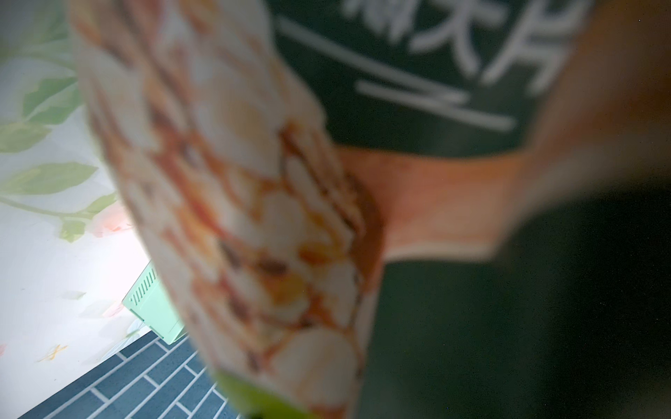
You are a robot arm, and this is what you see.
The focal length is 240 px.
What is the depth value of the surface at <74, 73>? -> 147 mm
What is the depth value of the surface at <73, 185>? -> 189 mm
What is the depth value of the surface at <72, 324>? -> 297 mm
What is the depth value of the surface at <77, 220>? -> 211 mm
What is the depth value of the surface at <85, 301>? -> 288 mm
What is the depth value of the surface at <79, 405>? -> 426 mm
